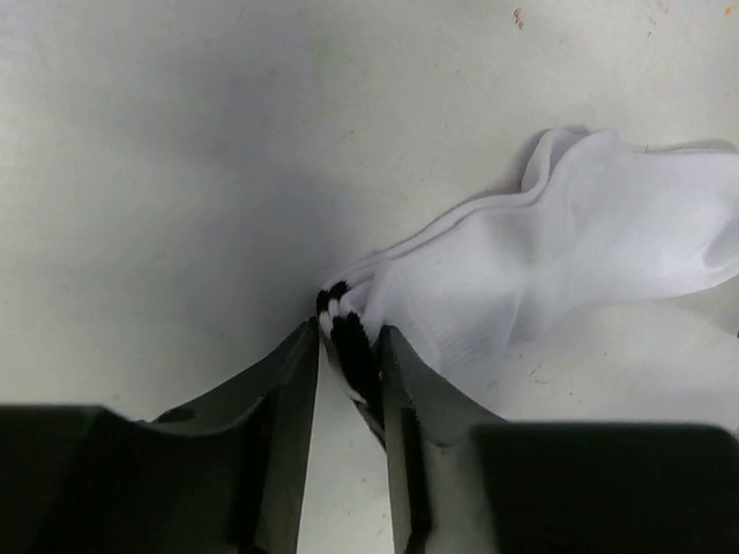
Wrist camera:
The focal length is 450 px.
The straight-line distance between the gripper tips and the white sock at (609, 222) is 13.2 centimetres.
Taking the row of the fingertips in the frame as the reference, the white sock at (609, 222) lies above it.
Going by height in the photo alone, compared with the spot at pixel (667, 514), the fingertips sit higher.
